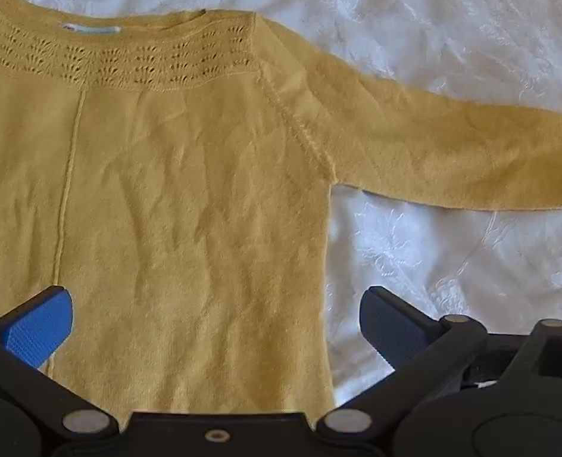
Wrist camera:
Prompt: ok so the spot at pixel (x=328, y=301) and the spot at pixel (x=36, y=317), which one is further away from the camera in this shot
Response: the spot at pixel (x=328, y=301)

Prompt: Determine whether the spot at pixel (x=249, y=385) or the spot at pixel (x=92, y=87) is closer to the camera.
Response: the spot at pixel (x=249, y=385)

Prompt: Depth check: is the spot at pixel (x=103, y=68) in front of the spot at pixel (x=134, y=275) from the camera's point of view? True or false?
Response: false

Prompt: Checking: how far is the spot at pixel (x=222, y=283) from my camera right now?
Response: approximately 301 mm

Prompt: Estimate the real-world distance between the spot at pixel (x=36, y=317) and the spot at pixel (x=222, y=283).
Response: approximately 201 mm

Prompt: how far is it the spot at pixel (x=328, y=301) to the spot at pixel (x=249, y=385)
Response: approximately 83 mm

